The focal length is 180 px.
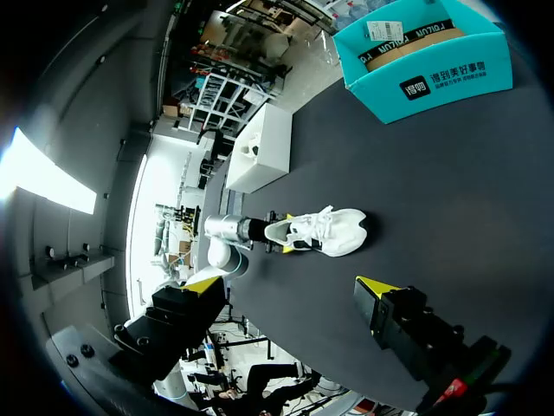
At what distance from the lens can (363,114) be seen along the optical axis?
430 millimetres

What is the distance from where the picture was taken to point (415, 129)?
0.301m

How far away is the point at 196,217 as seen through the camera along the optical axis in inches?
142.12

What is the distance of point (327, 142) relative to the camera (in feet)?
1.771

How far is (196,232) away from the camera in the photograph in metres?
3.704

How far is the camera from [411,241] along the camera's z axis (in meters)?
0.295

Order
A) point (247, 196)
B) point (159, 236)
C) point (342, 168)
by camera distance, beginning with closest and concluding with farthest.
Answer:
point (342, 168)
point (247, 196)
point (159, 236)

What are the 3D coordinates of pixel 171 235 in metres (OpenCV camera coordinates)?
(-2.965, 0.554, 3.850)

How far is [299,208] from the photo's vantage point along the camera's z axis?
60.8 centimetres

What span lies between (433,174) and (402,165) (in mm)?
77

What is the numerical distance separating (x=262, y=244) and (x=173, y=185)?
14.221 feet

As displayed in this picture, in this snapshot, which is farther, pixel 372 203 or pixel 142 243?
pixel 142 243

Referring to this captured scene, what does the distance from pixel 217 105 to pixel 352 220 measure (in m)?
4.529

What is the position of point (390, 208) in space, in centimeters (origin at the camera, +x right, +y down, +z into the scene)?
(21.4, -1.0, 34.5)

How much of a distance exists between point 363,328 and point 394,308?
1.256ft

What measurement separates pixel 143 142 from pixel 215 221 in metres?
4.983

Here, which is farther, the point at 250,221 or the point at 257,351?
the point at 257,351

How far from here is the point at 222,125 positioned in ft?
13.511

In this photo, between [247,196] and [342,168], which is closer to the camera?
[342,168]

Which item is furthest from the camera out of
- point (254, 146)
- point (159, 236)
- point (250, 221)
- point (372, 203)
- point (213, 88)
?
point (213, 88)

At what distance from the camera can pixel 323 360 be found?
0.392m

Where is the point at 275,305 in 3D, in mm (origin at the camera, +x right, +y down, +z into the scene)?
(-55, 351, 629)

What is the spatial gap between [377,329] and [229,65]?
361.0cm
